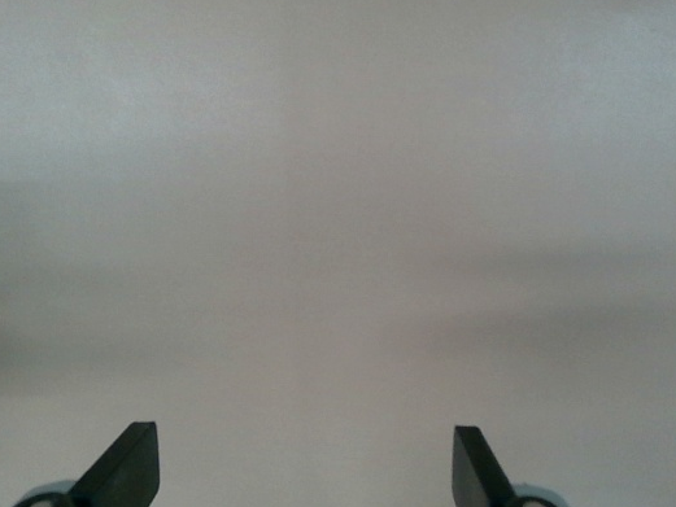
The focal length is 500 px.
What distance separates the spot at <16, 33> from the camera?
roughly 51.7 cm

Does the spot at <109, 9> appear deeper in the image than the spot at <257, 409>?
no

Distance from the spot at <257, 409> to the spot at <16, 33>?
roughly 48.1 cm

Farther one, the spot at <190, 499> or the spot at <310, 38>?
the spot at <190, 499>

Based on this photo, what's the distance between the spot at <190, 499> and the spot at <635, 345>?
roughly 56.7 cm

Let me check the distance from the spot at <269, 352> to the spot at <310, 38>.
roughly 34.6 cm

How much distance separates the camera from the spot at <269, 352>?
roughly 58.1 cm

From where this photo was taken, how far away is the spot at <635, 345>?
roughly 57.4 cm

